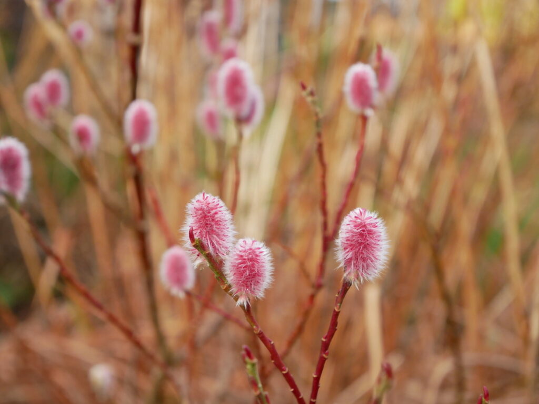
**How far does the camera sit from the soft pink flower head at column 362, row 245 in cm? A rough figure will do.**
Looks like 29 centimetres.

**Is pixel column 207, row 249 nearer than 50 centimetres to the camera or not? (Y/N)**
Y.

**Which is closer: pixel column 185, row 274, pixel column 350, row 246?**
Looks like pixel column 350, row 246.

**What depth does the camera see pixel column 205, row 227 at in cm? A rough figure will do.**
The camera is 28 centimetres from pixel column 205, row 227.

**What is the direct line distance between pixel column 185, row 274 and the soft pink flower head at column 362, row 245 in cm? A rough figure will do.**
My estimate is 12 centimetres.

